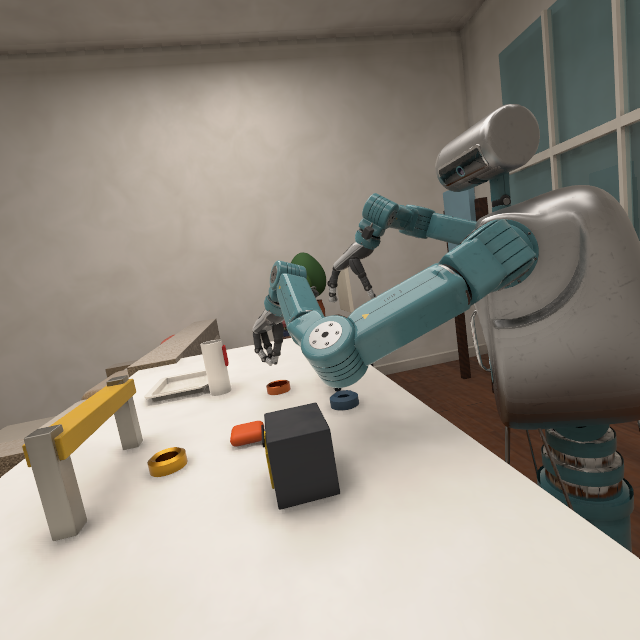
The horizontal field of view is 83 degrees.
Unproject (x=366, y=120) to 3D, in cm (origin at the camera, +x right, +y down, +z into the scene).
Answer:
(44.5, -190.8, 344.3)

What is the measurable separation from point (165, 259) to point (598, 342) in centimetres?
330.1

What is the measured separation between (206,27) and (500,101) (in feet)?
8.400

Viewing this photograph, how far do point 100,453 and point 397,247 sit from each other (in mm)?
3322

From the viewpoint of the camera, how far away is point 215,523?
44.1 cm

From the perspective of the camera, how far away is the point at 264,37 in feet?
10.366

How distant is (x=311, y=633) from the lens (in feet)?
0.945

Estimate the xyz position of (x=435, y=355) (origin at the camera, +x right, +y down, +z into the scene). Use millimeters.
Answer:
(1177, 362, 3670)

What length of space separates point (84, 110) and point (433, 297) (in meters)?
3.698

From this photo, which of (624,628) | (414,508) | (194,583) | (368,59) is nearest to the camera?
(624,628)

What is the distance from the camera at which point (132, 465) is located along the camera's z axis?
63.0 centimetres

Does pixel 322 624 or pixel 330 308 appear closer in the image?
pixel 322 624

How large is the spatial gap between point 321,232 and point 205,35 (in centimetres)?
187.9

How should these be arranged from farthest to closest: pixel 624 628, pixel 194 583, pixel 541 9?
pixel 541 9 > pixel 194 583 > pixel 624 628

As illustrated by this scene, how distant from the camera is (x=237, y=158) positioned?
10.734ft

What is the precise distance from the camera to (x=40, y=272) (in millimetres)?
3085

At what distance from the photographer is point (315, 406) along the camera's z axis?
526 millimetres

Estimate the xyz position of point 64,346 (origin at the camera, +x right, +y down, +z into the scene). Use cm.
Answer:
(-225.6, 23.4, 317.9)

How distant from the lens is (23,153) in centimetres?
297.0

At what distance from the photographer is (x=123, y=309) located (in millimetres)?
3234

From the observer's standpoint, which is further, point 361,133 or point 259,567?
point 361,133

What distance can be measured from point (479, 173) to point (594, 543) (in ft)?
2.109

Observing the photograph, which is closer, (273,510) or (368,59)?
(273,510)
